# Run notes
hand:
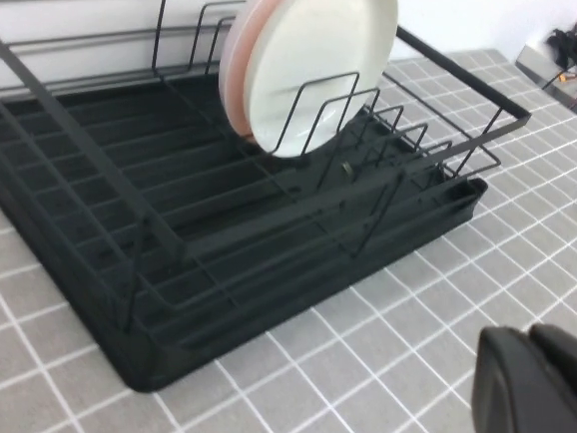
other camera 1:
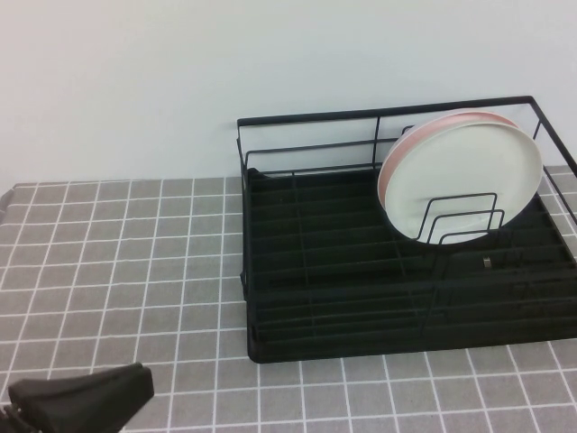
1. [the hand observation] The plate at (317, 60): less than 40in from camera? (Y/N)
Y
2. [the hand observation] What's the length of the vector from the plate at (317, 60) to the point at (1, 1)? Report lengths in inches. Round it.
10in
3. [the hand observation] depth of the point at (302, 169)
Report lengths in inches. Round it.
22in
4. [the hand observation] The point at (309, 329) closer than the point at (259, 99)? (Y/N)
Y
